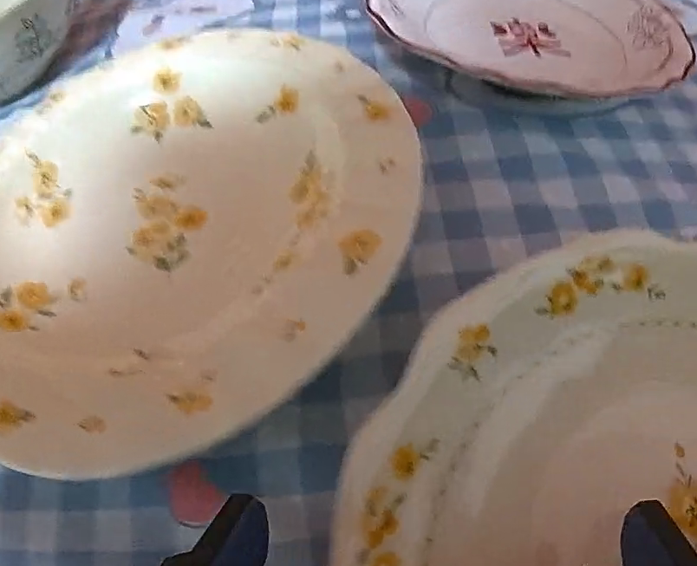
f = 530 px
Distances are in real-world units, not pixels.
Please give distance of the spot at pixel (336, 9) from the spot at pixel (356, 472).

Approx. 285 mm

Distance of the spot at pixel (356, 472) from camera < 200 mm? Answer yes or no.

Yes

Camera-to-spot at pixel (517, 490) range?

Approx. 131 mm

Which is closer to where the photo was taken from, the spot at pixel (336, 9) or the spot at pixel (387, 345)?

The spot at pixel (387, 345)

Depth estimate for the spot at pixel (514, 133), please.

Approx. 230 mm

Estimate depth: the spot at pixel (182, 282).

Approx. 187 mm

the spot at pixel (0, 222) further than 400 mm from cam
Answer yes or no.

No

